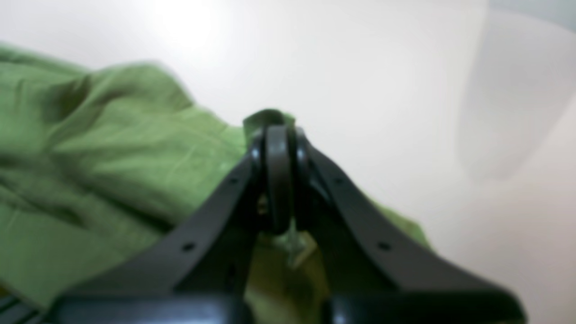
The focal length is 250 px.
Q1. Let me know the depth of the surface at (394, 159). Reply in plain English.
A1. The estimated depth of the surface at (394, 159) from the camera is 20.7 cm.

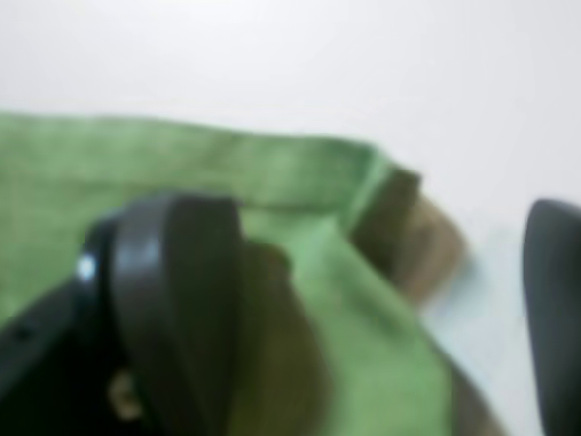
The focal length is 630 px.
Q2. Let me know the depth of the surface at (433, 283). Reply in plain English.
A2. The estimated depth of the surface at (433, 283) from the camera is 12.2 cm.

